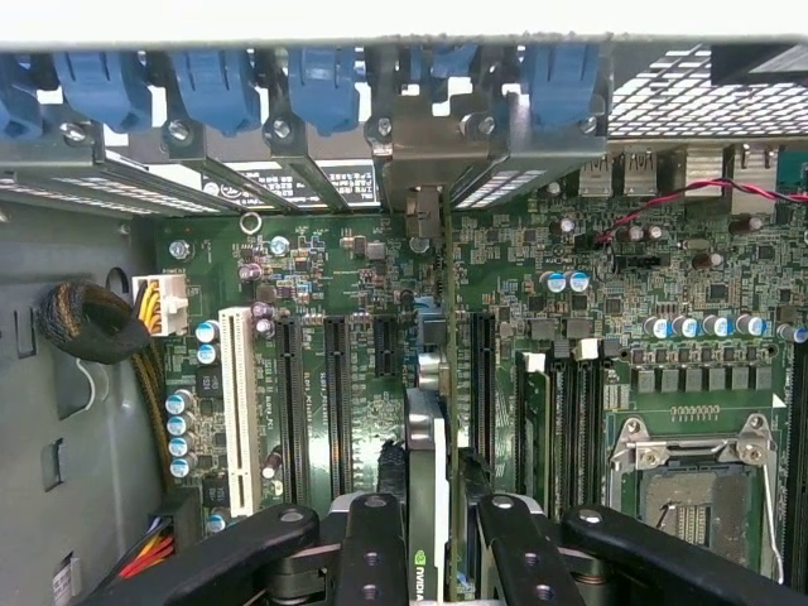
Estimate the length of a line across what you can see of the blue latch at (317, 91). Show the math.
Actual size ≈ 1.2 cm
Opposite edges: (289, 91), (357, 91)
Apparent size = 357 − 289 = 68 px
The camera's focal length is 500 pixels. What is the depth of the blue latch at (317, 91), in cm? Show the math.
Distance from the camera = focal length × actual size / apparent size = 500 × 1.2 / 68 = 8.8 cm
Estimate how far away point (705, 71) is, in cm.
10.9
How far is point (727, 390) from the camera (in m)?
0.218
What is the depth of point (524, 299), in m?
0.213
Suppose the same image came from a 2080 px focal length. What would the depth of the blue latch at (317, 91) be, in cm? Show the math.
Distance from the camera = focal length × actual size / apparent size = 2080 × 1.2 / 68 = 36.7 cm
